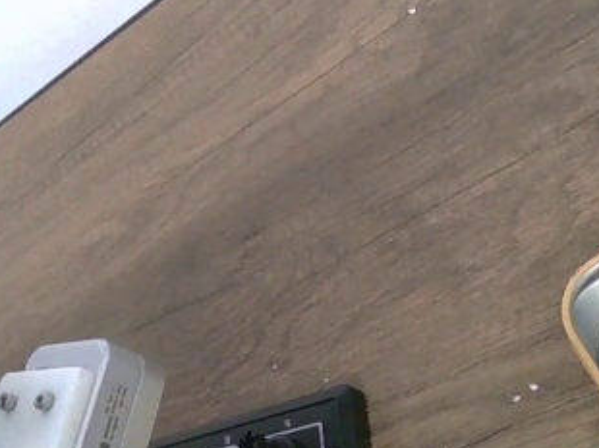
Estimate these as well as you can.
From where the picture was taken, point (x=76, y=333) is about 450 mm away.
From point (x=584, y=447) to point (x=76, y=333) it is 300 mm.
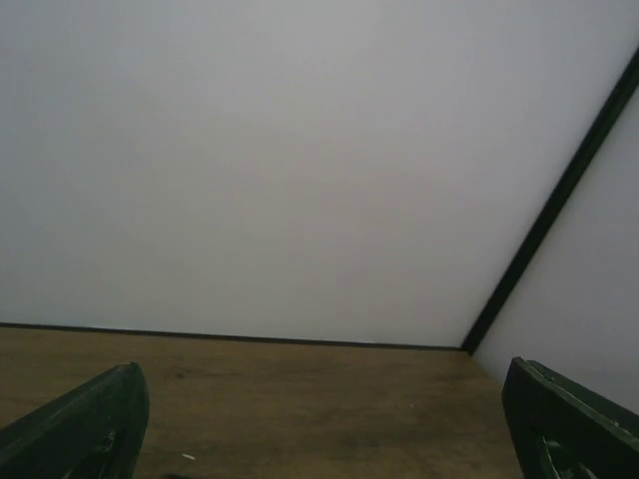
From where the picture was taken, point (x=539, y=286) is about 940 mm away.
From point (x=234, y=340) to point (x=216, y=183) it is 306 mm.
